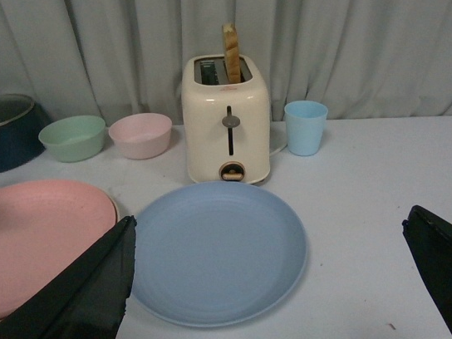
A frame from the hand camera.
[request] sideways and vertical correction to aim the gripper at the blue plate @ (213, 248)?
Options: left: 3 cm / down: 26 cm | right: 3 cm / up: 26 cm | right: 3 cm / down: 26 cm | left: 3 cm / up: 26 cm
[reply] left: 3 cm / down: 26 cm
